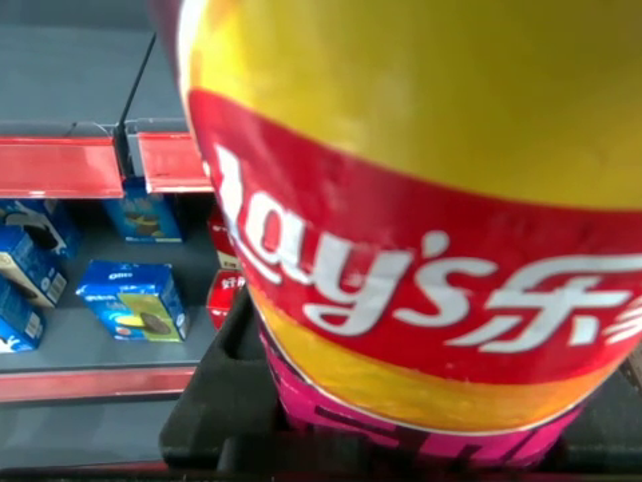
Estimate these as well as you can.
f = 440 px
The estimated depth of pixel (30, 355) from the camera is 450 mm.
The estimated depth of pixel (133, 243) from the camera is 516 mm.
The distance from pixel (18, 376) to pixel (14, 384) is 8 mm.
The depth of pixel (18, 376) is 443 mm.
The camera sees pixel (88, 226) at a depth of 522 mm.
